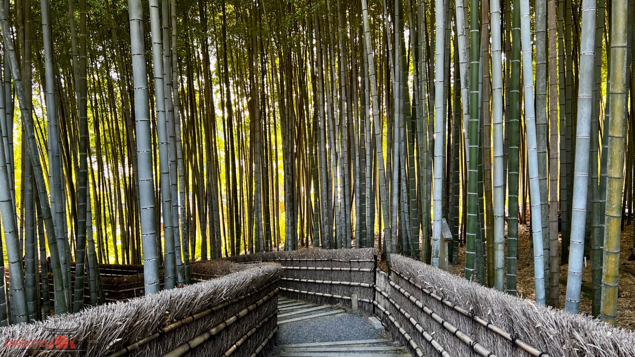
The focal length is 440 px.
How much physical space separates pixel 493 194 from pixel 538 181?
0.30 metres

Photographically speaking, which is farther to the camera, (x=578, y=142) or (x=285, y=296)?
(x=285, y=296)

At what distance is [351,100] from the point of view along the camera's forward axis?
5.08 metres

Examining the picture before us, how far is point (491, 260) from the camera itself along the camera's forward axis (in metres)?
2.78

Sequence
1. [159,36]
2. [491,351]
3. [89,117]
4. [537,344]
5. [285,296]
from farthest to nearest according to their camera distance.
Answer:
[89,117] → [285,296] → [159,36] → [491,351] → [537,344]

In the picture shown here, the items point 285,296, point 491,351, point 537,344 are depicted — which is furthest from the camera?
point 285,296

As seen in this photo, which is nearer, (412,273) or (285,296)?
(412,273)

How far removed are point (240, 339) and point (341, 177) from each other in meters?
2.43

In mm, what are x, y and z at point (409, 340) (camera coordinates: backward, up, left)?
(-2596, -964, -546)

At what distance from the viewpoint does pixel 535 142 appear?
2111mm

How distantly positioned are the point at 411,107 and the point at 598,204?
2.43 m

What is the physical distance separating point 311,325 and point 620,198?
2.34 metres

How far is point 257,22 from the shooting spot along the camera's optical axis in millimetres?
5391

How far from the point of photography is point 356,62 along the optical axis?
4.59 metres

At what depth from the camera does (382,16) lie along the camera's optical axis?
493cm

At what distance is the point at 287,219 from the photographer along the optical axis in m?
5.51

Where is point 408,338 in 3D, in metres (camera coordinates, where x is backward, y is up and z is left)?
(-2.62, -0.96, -0.54)

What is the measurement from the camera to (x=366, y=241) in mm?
4539

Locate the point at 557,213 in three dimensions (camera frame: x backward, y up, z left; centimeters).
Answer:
(-248, -20, -136)

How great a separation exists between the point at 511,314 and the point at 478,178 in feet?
4.78

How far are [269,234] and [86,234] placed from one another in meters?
2.91

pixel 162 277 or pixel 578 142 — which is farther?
pixel 162 277

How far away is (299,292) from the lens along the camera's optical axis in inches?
173
